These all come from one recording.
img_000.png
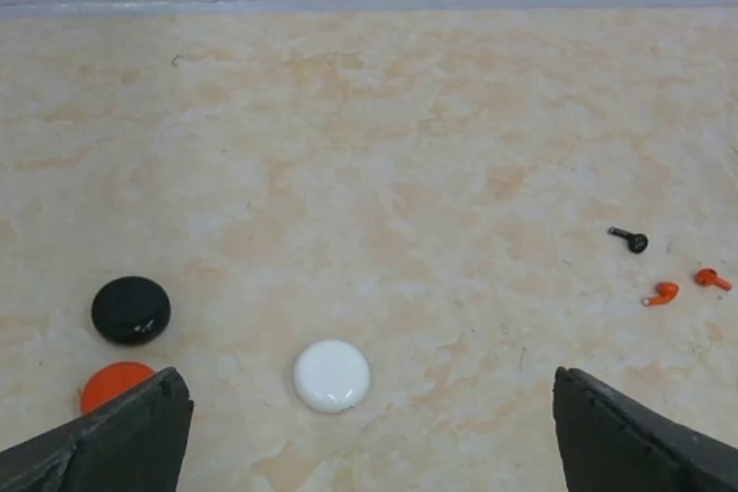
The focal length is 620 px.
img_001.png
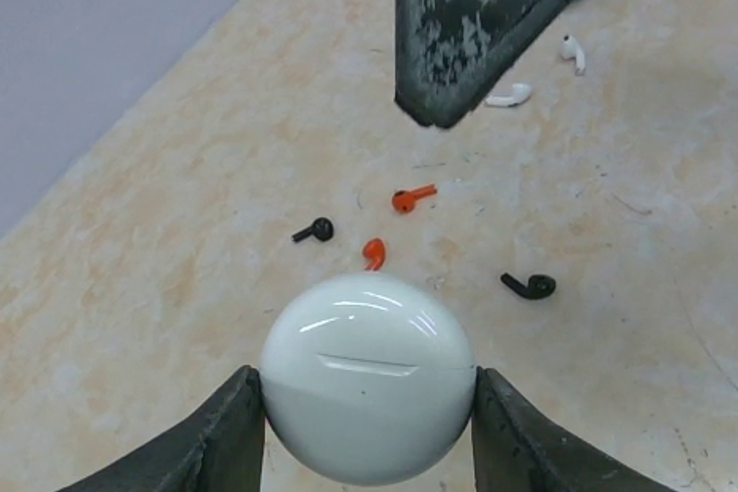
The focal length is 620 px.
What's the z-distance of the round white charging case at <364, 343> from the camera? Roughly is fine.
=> 13 centimetres
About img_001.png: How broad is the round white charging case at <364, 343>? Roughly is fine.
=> 5 centimetres
